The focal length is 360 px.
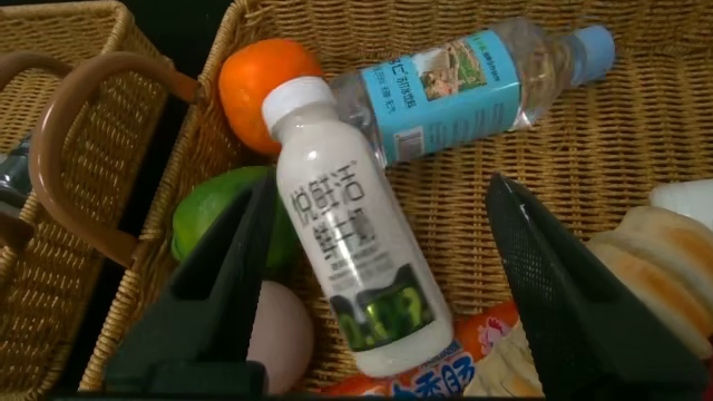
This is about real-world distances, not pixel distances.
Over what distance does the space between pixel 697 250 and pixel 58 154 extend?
0.908 ft

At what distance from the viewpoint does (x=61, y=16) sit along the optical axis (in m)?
0.317

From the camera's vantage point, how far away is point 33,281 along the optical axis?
225 mm

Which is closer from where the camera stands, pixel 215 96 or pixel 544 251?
pixel 544 251

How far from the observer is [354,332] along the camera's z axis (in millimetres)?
173

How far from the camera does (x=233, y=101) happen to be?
23.5cm

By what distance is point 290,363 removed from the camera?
18.4 cm

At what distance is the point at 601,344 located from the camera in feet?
0.230

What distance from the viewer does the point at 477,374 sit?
0.164 metres

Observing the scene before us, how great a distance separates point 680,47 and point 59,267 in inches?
17.91

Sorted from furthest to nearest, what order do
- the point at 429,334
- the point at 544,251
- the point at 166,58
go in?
the point at 166,58, the point at 429,334, the point at 544,251

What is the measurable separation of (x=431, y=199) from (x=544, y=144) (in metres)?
0.087

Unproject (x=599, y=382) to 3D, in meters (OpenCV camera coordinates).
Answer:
(0.048, 0.035, 0.069)

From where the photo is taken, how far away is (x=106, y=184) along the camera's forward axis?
0.913 ft

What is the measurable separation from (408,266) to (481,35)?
0.153 m

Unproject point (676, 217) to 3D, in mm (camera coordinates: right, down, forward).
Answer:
(133, 6, 147)

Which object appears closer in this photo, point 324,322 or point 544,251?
point 544,251

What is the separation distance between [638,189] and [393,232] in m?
0.167

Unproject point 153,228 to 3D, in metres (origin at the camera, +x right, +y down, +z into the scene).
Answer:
(-0.111, 0.014, 0.199)

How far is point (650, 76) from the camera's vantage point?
0.828 feet

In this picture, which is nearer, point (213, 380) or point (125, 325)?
point (213, 380)

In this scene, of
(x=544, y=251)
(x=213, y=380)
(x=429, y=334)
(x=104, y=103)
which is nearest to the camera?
(x=213, y=380)

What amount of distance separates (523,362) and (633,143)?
0.586 feet
